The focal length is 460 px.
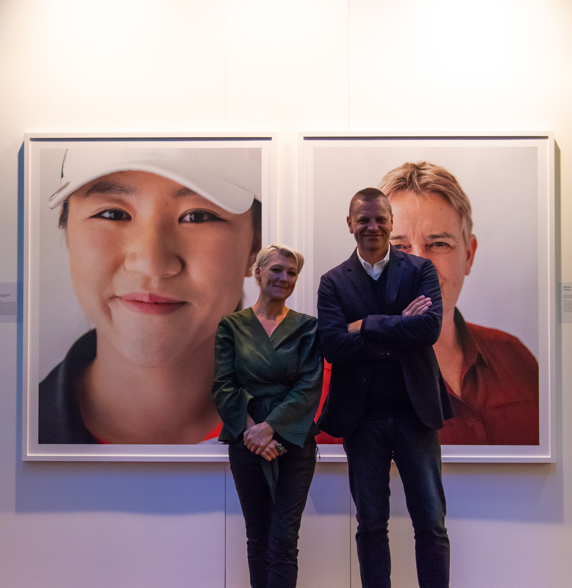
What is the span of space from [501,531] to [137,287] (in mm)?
2553

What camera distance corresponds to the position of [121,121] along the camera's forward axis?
110 inches

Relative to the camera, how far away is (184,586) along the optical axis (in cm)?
269

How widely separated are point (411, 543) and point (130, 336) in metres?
2.03

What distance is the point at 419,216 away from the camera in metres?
2.70

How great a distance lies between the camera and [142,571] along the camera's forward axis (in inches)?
106

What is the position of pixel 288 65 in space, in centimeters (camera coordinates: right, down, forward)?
(1, -138, 278)

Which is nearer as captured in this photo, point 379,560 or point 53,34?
point 379,560

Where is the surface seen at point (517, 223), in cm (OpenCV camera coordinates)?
(137, -42, 272)

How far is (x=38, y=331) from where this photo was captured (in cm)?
274

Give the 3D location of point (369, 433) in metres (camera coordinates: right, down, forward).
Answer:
(0.37, 0.63, 2.06)

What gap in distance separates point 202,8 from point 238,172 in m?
1.05

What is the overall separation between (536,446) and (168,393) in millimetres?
2158

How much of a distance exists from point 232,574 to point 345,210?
7.28 feet

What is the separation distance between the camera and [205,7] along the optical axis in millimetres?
2791

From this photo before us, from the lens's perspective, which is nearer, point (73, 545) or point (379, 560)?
point (379, 560)

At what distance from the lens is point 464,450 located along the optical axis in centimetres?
266

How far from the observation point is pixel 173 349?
272cm

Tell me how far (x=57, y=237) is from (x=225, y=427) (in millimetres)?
1600

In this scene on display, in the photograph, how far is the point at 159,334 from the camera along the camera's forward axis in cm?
272
